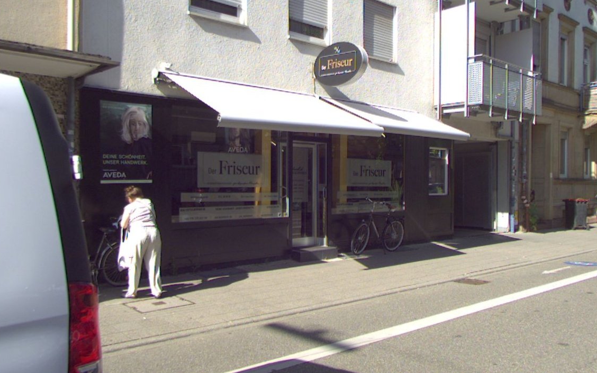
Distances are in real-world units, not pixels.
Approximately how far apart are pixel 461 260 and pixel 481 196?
22.6 feet

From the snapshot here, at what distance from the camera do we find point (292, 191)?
10.2m

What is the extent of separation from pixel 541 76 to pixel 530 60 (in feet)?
2.74

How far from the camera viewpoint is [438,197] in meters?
13.7

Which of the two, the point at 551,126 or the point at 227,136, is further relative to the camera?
the point at 551,126

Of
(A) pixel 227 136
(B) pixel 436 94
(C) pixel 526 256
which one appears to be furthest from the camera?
(B) pixel 436 94

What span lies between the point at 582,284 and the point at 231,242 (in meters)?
5.72

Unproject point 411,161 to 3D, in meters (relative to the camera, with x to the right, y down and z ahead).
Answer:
(2.73, -0.58, 12.93)

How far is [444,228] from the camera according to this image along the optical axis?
45.8 ft

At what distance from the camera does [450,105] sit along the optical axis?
13.5 metres

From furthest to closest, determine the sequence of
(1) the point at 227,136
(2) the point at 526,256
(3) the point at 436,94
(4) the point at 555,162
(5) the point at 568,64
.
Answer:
1. (5) the point at 568,64
2. (4) the point at 555,162
3. (3) the point at 436,94
4. (2) the point at 526,256
5. (1) the point at 227,136

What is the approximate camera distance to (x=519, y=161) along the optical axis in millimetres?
16773

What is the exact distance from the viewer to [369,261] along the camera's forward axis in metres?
10.3

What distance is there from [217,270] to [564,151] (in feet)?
53.0

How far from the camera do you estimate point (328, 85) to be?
430 inches

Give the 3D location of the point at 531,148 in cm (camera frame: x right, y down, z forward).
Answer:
(741, -116, 1717)

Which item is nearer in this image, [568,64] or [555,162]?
[555,162]

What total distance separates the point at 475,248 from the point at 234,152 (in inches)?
255

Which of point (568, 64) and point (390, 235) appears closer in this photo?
point (390, 235)

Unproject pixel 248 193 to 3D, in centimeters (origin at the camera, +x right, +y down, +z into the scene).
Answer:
(-93, 12, 962)

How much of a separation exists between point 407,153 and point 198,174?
19.7 ft

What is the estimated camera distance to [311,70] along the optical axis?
10.6 meters

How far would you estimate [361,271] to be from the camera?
9.30 metres
